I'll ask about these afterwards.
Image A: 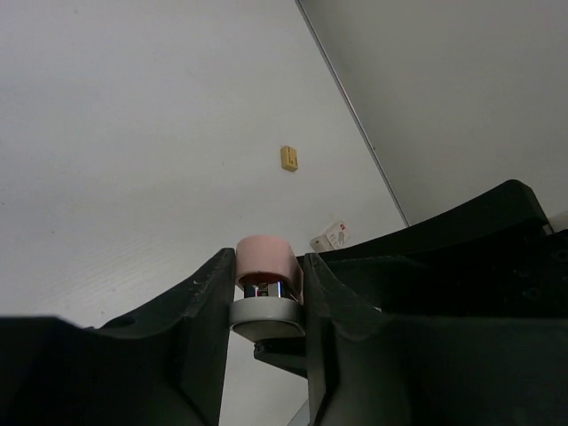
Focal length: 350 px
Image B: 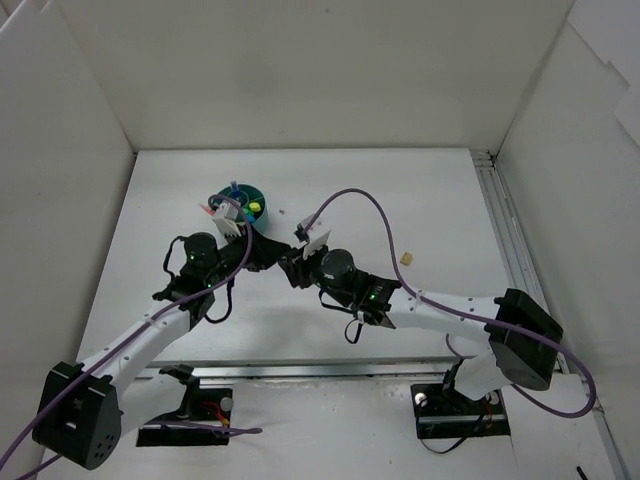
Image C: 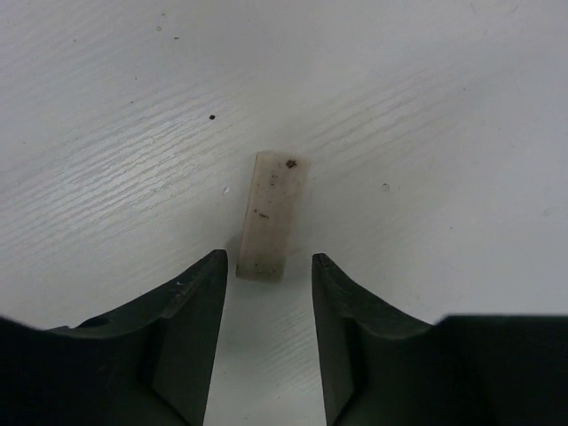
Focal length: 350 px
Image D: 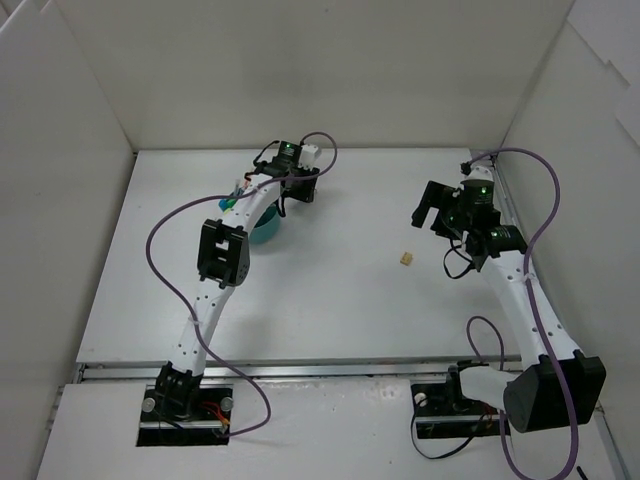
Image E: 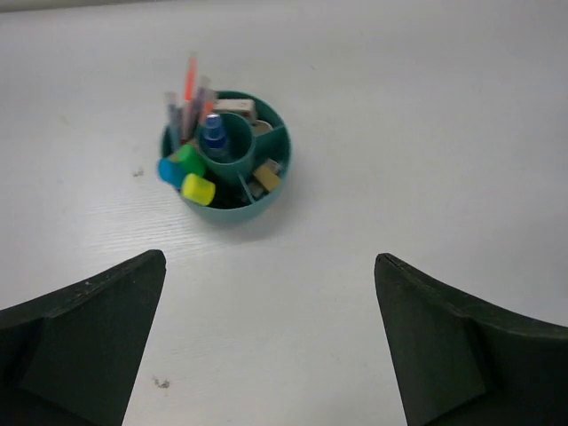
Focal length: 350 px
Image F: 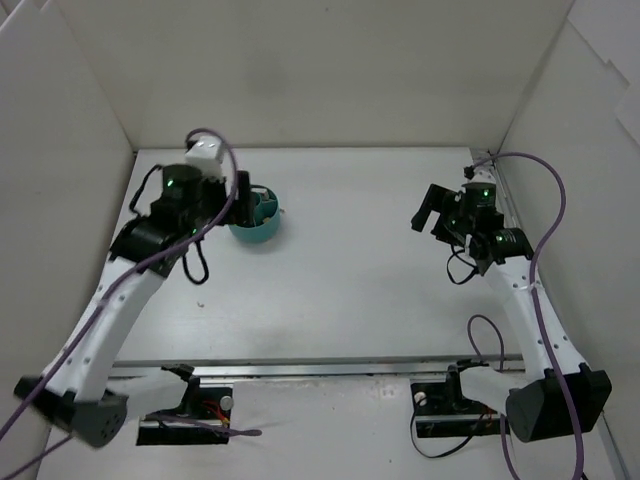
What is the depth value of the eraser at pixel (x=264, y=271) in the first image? 13.2 cm
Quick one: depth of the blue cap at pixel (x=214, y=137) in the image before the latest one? 34.9 cm
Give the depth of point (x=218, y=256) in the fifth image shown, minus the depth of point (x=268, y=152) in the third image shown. 31.1 cm
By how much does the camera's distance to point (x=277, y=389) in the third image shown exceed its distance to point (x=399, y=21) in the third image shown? 2.5 cm
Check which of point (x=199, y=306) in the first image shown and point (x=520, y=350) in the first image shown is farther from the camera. point (x=199, y=306) in the first image shown
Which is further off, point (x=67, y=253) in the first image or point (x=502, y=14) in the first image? point (x=502, y=14) in the first image
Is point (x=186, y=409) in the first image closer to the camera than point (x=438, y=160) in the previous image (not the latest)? yes
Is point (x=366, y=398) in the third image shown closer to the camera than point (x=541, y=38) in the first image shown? yes
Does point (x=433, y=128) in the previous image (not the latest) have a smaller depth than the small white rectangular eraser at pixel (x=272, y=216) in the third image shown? no
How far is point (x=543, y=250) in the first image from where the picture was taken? 13.7 cm
